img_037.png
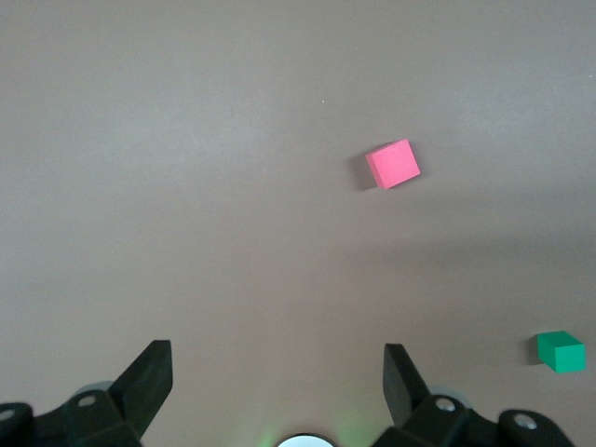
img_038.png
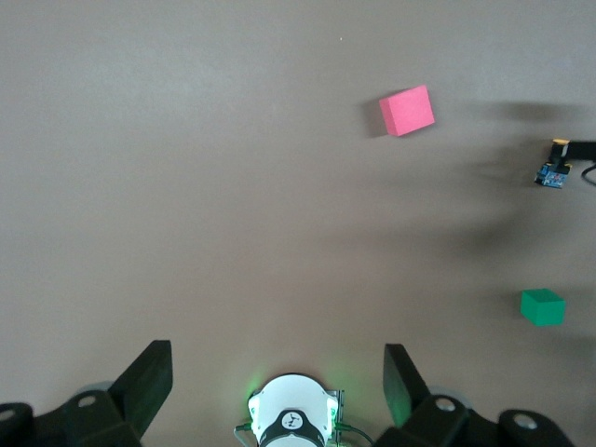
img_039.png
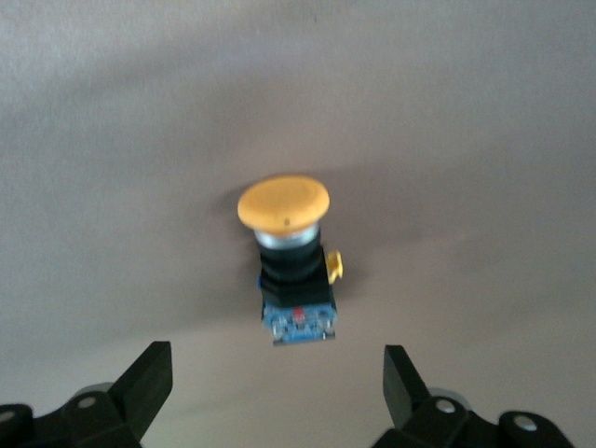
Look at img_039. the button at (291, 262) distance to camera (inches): 6.2
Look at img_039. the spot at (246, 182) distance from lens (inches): 6.5
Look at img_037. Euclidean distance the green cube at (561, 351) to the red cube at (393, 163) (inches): 17.3
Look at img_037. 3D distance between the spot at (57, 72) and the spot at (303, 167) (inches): 17.5
